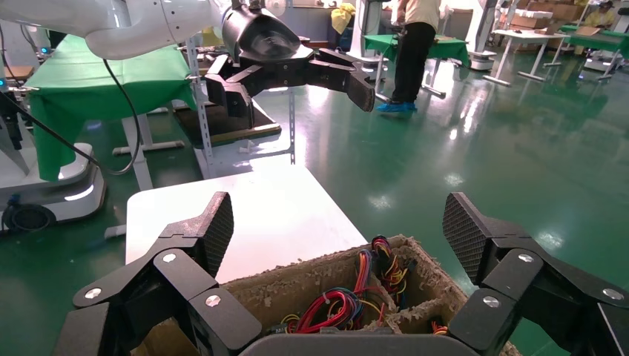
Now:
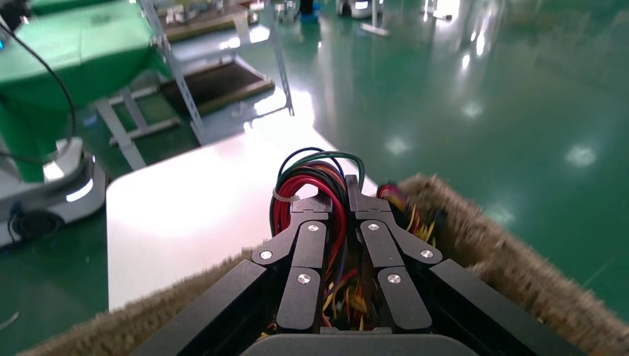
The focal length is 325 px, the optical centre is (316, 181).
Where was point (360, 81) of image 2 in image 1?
[356, 137]
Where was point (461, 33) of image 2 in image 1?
[452, 111]
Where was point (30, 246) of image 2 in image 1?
[15, 238]
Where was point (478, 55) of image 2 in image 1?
[465, 132]
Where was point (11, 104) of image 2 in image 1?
[50, 108]
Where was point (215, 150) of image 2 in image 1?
[226, 182]
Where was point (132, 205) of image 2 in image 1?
[149, 218]
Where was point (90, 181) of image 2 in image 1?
[91, 186]
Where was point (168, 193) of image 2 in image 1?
[183, 212]
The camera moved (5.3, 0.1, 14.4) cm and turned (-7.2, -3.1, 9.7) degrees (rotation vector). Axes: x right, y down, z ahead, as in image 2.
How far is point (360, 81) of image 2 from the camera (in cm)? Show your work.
In image 1: (356, 137)
Lens distortion: small
With the camera's turn undone = (356, 137) rotated by (7.2, 3.1, -9.7) degrees = (363, 86)
Disparity in y = 86 - 81 = 5 px, too small to triangulate
Estimated depth: about 243.4 cm
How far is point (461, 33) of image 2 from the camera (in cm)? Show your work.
In image 1: (452, 111)
Lens distortion: small
With the camera's turn undone = (452, 111) rotated by (7.2, 3.1, -9.7) degrees = (461, 39)
Disparity in y = 39 - 33 = 6 px, too small to triangulate
Estimated depth: about 278.0 cm
